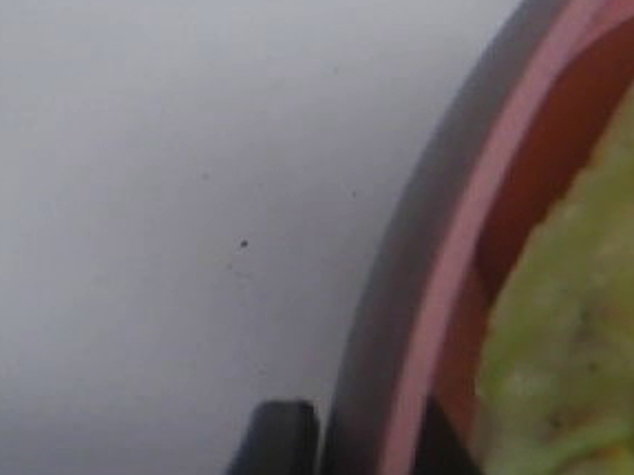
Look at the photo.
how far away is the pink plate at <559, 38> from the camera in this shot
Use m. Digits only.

0.108

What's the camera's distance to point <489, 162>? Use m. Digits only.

0.105

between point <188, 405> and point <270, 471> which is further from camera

point <188, 405>

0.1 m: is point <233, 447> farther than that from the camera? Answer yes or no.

yes

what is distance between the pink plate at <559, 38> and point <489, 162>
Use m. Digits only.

0.015

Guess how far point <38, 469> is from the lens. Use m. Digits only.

0.252

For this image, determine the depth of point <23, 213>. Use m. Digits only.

0.240

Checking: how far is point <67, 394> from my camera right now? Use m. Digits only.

0.251

